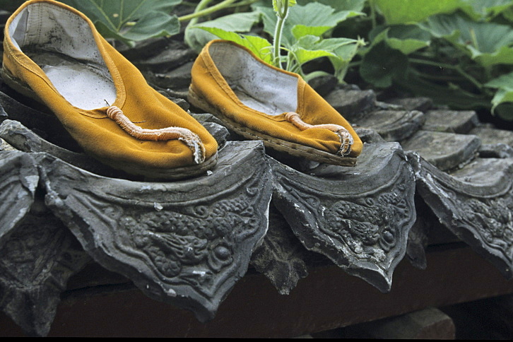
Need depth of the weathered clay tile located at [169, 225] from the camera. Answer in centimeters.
59.1 centimeters.

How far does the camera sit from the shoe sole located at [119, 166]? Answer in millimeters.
634 millimeters.

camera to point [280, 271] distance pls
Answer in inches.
26.1 inches.

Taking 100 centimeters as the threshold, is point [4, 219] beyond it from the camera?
No.

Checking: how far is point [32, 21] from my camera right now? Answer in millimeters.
767 millimeters.

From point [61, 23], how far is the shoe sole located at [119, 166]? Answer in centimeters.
22.2 centimeters.

